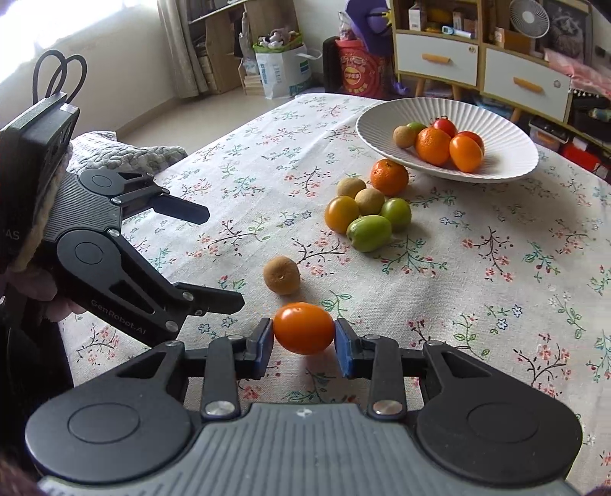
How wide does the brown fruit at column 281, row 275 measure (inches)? About 1.0 in.
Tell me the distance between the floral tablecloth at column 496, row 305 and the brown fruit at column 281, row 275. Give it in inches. About 6.2 in.
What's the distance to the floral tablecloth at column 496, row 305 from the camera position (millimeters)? About 168 mm.
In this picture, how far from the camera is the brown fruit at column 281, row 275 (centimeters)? About 19.5 cm.
